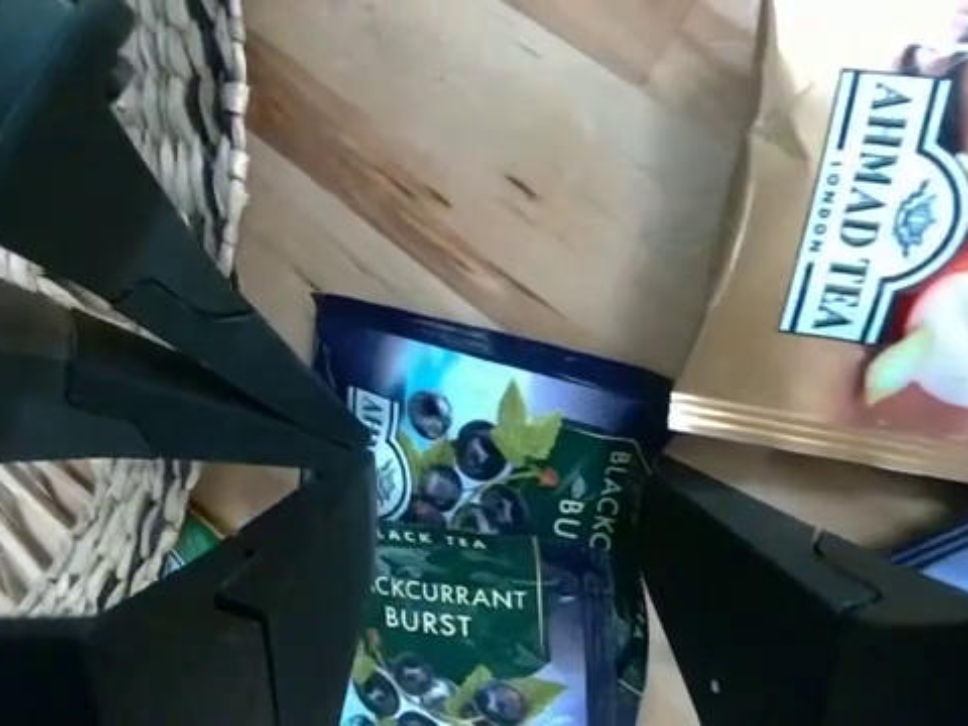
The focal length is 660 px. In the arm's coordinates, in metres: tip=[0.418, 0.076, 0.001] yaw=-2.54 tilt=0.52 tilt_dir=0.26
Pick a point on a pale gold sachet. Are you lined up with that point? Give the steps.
Pale gold sachet: pixel (914, 240)
Where the gripper would land: (518, 477)
Gap right in the picture ≈ 0.051 m
Gap up in the picture ≈ 0.039 m
Picture right, in the arm's axes = (cos(yaw), sin(yaw)) = (cos(-2.54), sin(-2.54)) = (-0.824, -0.566)
Picture up, in the arm's axes = (-sin(yaw), cos(yaw)) = (0.566, -0.824)
Move = gap right · picture right + gap up · picture up = 0.051 · (-0.824, -0.566) + 0.039 · (0.566, -0.824) = (-0.020, -0.061) m
Target = tip + move = (0.418, 0.076) + (-0.020, -0.061) = (0.398, 0.015) m
Length of the move = √((-0.020)² + (-0.061)²) = 0.064 m
Lined up (within 0.02 m)? 0.064 ≥ 0.02, so no
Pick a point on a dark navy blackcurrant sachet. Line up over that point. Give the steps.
Dark navy blackcurrant sachet: pixel (489, 545)
Where the gripper would land: (518, 477)
Gap right in the picture ≈ -0.003 m
Gap up in the picture ≈ -0.012 m
Picture right, in the arm's axes = (cos(yaw), sin(yaw)) = (cos(-2.54), sin(-2.54)) = (-0.824, -0.566)
Picture up, in the arm's axes = (-sin(yaw), cos(yaw)) = (0.566, -0.824)
Move = gap right · picture right + gap up · picture up = -0.003 · (-0.824, -0.566) + (-0.012) · (0.566, -0.824) = (-0.004, 0.012) m
Target = tip + move = (0.418, 0.076) + (-0.004, 0.012) = (0.414, 0.088) m
Length of the move = √((-0.004)² + 0.012²) = 0.013 m
Lined up before moving (within 0.02 m)? 0.013 < 0.02, so yes
